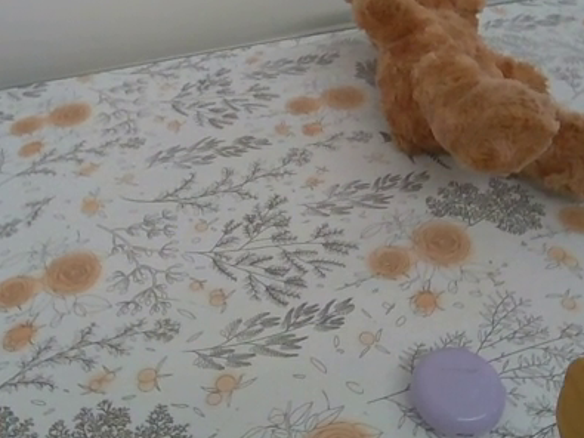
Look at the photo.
For the flat purple disc seen at 457,391, is its width over 97 mm? Yes or no? Answer: no
Calculate the distance from the brown teddy bear seen at 462,86 to the flat purple disc seen at 457,391. (Unit: mm) Just the number. Answer: 196
what is distance of the flat purple disc seen at 457,391 to the camera
(Unit: mm) Just the number. Answer: 310
